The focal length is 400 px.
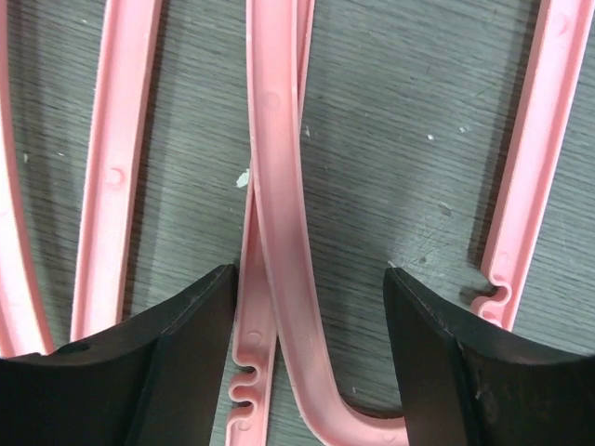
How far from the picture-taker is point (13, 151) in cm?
13.9

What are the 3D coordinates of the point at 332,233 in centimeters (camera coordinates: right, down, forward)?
(1.3, 0.4, 14.9)

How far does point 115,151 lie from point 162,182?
0.061ft

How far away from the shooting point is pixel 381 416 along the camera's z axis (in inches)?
6.23

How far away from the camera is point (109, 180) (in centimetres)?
14.1

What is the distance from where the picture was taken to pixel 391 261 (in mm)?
150

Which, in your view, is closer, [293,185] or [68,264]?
[293,185]

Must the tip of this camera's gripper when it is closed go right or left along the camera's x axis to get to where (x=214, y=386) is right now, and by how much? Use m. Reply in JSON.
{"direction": "left", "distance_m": 0.028}

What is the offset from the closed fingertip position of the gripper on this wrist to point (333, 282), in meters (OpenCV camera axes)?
(0.010, 0.003, 0.003)

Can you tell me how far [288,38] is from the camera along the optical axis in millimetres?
128

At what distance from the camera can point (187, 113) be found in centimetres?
14.6

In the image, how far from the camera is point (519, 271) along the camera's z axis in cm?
14.6

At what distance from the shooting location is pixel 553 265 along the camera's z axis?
14.7 centimetres

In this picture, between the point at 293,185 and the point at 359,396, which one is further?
the point at 359,396

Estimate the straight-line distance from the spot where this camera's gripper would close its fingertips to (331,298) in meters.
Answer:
0.013

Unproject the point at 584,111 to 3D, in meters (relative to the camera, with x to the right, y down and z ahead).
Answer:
(0.104, -0.040, 0.139)

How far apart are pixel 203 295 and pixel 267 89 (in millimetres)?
66

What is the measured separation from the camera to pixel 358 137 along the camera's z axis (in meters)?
0.144

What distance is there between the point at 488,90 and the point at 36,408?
0.498 ft

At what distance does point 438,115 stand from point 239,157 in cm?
7.3

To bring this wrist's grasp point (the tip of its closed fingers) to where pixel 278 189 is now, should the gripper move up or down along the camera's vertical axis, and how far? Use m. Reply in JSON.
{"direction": "up", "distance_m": 0.031}

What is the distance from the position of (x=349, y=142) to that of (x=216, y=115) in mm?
49

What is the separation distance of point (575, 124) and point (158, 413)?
0.522ft

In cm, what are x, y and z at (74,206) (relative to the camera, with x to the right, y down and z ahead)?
(-8.3, -0.6, 15.2)
